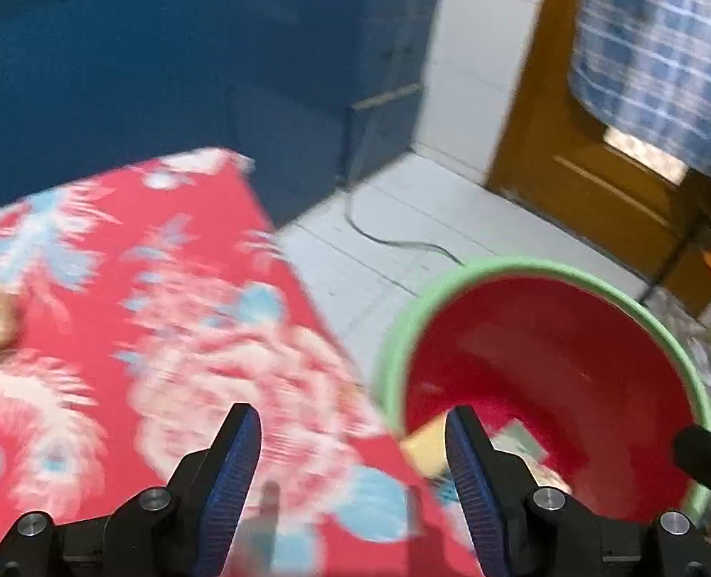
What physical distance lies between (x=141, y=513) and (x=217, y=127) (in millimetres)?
793

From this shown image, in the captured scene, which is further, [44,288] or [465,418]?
[44,288]

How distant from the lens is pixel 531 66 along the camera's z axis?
1.072m

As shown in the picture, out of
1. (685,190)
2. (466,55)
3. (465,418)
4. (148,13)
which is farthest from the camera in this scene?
(466,55)

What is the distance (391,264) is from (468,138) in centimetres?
57.1

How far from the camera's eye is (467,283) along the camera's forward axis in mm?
305

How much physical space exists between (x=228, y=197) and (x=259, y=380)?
0.158 m

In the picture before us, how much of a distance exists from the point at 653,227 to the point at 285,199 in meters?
1.074

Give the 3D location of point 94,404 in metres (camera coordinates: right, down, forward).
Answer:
(-0.133, 0.058, 0.191)

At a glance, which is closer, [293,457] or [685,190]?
[293,457]

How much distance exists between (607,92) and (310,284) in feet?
3.100

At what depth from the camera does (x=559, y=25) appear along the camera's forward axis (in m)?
0.948

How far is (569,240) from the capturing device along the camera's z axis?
129.1 centimetres

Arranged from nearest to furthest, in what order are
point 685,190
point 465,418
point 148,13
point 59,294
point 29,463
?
point 465,418
point 29,463
point 59,294
point 148,13
point 685,190

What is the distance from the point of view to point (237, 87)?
28.74 inches

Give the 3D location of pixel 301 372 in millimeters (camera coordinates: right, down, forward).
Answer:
(-27, 43, 221)

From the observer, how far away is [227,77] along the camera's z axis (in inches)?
27.44

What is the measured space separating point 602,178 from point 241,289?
1.242 metres

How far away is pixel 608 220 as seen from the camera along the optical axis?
119.4 cm

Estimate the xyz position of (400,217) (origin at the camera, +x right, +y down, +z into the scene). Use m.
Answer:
(0.129, -0.204, 1.243)

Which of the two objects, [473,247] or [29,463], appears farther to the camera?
[473,247]

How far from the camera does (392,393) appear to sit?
248 millimetres

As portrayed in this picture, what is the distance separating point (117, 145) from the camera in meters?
0.590
